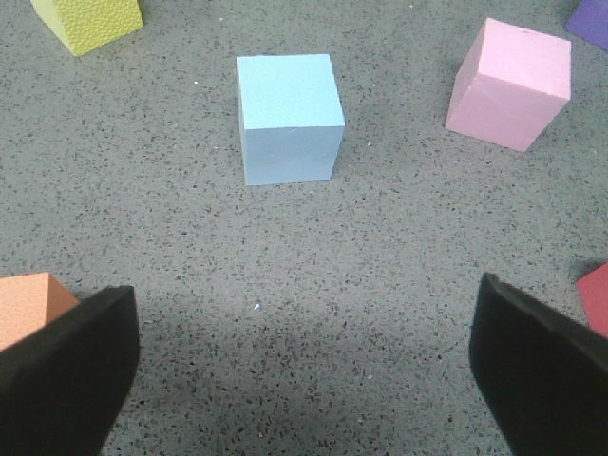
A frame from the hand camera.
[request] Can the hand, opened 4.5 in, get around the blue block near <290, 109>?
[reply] yes
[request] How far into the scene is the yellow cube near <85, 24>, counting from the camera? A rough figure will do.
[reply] 14 in
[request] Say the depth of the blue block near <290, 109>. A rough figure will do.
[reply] 11 in
